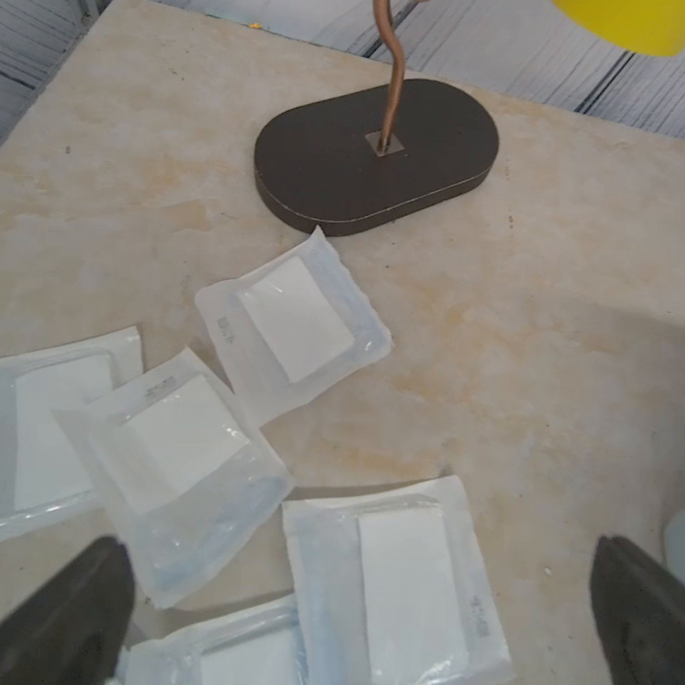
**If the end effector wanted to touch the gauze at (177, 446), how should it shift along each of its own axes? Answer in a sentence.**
It's 0.095 metres to the left, 0.108 metres down and 0.137 metres forward.

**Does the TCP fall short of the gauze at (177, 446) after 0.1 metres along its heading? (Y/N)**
Y

